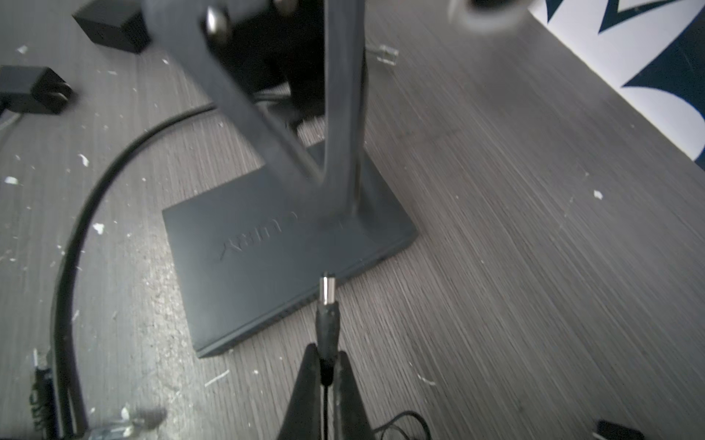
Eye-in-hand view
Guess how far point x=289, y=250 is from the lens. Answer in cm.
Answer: 17.1 cm.
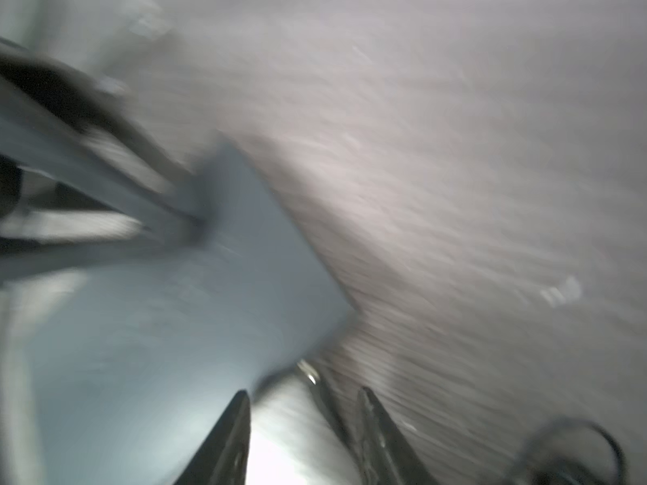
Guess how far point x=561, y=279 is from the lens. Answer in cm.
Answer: 10.5 cm.
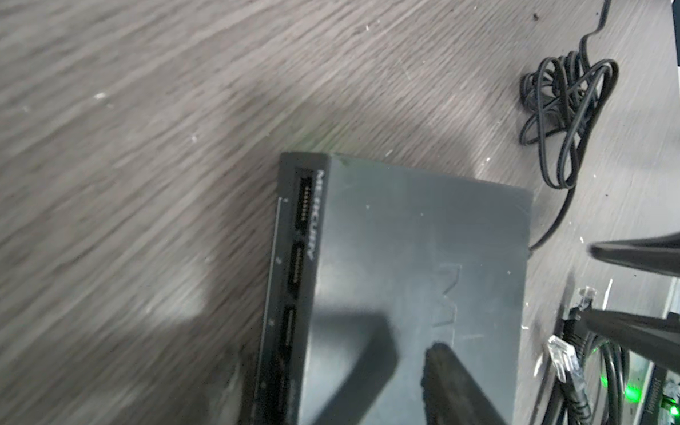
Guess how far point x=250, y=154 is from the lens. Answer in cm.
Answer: 9.7 cm.
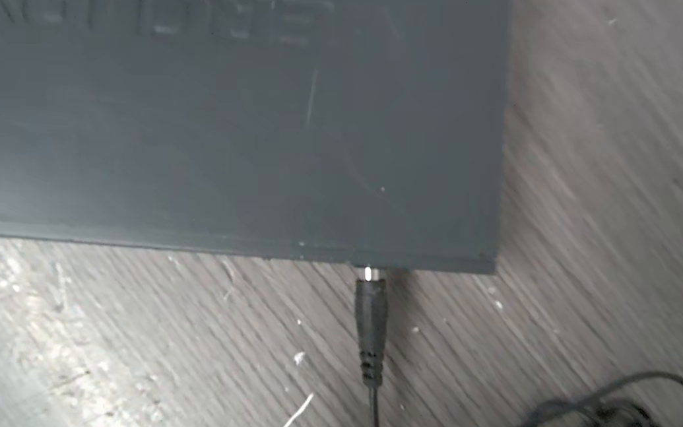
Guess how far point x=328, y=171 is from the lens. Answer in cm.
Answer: 10.6 cm.
